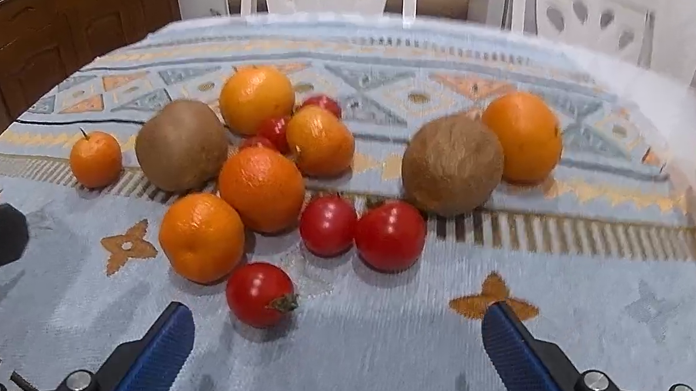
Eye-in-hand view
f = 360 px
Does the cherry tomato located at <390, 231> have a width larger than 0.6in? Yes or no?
Yes

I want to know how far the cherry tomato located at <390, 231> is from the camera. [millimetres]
159mm

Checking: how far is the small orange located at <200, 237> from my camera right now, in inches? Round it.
6in

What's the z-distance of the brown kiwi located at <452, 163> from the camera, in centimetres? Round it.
17cm

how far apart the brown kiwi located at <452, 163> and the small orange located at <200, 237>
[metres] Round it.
0.12m

